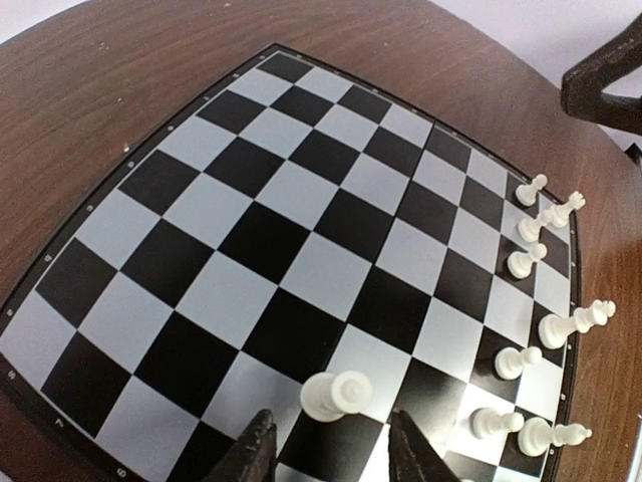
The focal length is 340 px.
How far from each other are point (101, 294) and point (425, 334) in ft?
0.47

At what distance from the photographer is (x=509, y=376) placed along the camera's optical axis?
0.455 feet

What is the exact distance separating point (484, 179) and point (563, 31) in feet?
1.38

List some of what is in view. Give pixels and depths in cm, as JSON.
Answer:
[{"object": "white pawn", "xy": [336, 394], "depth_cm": 8.9}]

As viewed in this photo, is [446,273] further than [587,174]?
No

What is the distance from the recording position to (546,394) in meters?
0.14

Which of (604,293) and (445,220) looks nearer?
(445,220)

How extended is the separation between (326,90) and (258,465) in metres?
0.21

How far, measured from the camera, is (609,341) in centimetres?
19.3

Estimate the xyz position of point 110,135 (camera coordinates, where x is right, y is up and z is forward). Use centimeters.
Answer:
(-13.9, 7.3, 17.5)

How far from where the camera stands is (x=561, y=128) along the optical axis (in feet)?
1.07

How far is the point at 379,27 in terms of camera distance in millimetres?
318

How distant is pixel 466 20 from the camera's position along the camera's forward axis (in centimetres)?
42.2

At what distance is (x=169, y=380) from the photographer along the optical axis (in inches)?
4.41

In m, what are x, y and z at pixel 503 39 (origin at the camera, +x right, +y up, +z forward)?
(0.271, 0.330, 0.412)

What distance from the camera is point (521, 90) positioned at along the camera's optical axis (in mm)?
338

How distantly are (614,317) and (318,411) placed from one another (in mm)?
254

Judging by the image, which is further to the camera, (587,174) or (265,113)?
(587,174)
